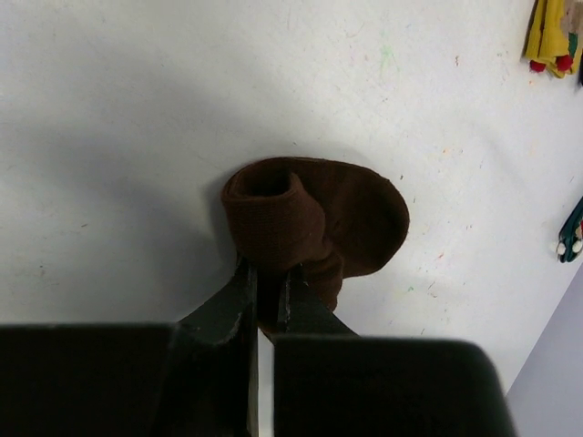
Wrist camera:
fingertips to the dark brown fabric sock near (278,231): 2.6 centimeters
